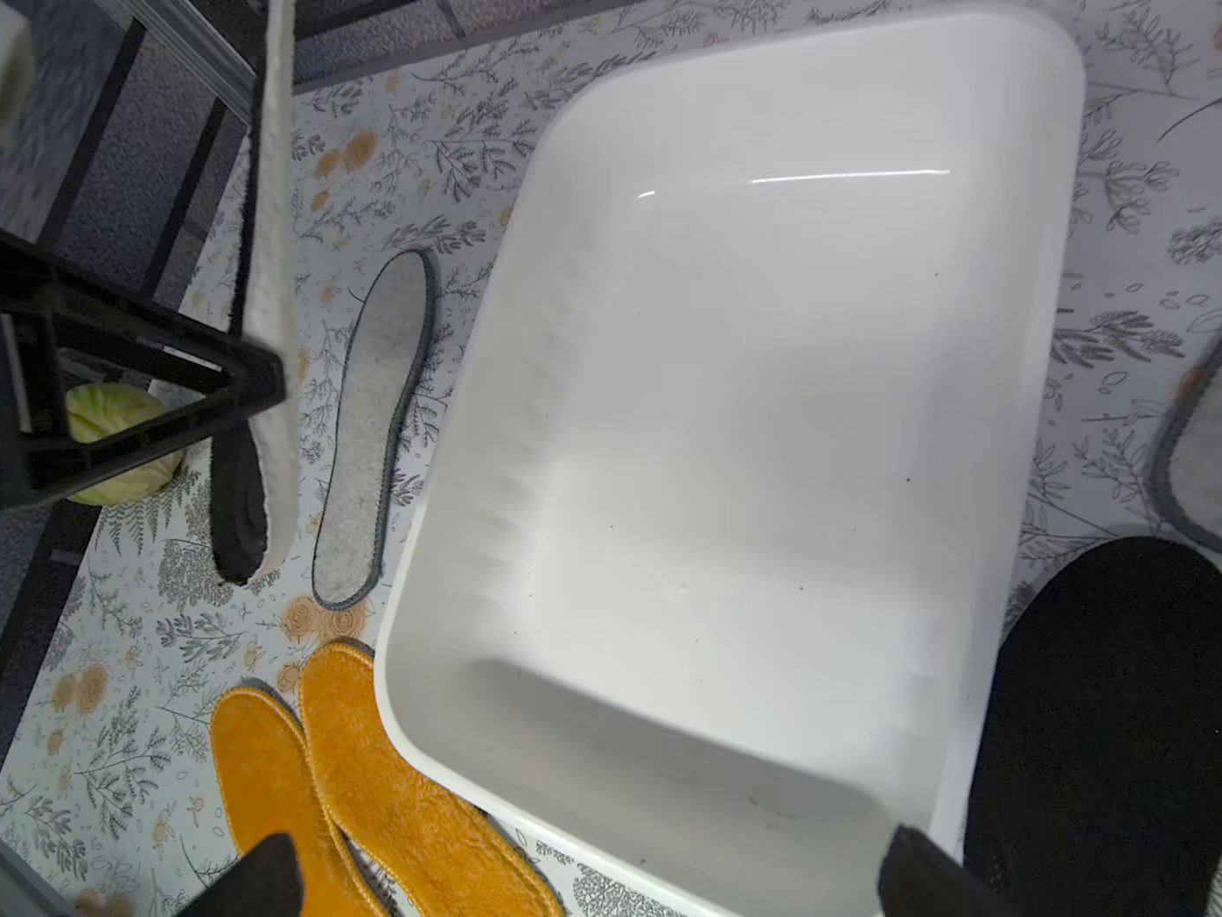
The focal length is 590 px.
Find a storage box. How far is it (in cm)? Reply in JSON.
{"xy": [739, 455], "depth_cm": 30.6}
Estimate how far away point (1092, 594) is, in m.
0.230
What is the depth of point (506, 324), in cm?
32.3
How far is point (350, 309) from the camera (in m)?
0.486
